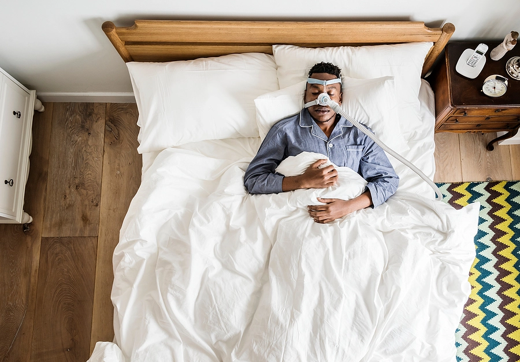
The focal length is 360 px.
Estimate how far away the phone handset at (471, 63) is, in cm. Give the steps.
Edge pixels: (482, 43), (466, 77)
Real size ≈ 17.2 cm
Size in pixels = √((482 − 466)² + (77 − 43)²) = 38 px
Depth = focal length × real size / size in pixels = 360 × 17.2 / 38 = 162.9 cm
